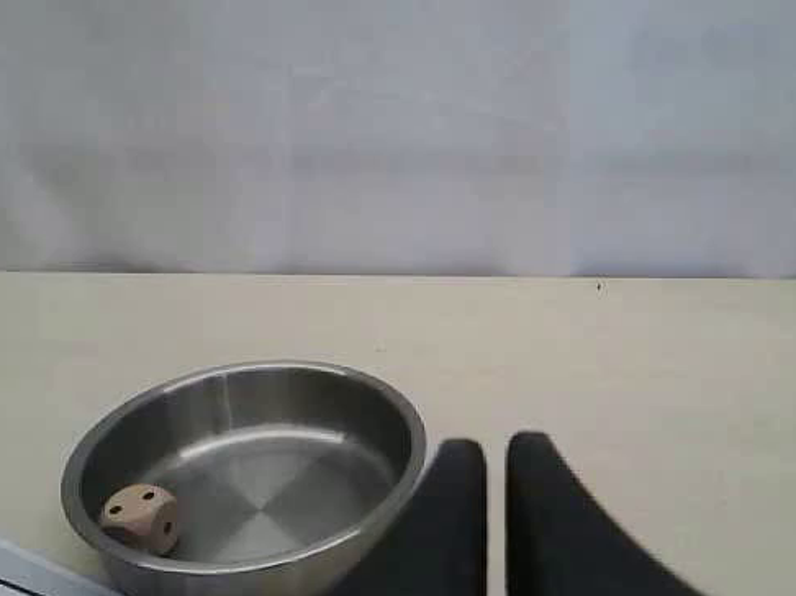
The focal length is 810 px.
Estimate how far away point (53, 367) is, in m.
0.570
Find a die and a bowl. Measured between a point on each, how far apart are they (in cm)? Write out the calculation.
Die: pixel (140, 516), depth ~ 39.6 cm
Bowl: pixel (238, 586), depth ~ 35.7 cm
Difference in the image plane ~ 6.2 cm
Depth difference = 39.6 - 35.7 = 3.9 cm
Straight-line distance = sqrt(difference in the image plane**2 + depth difference**2) = sqrt(6.2**2 + 3.9**2) = 7.3 cm
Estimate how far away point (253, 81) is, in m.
0.625
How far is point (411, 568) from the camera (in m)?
0.079
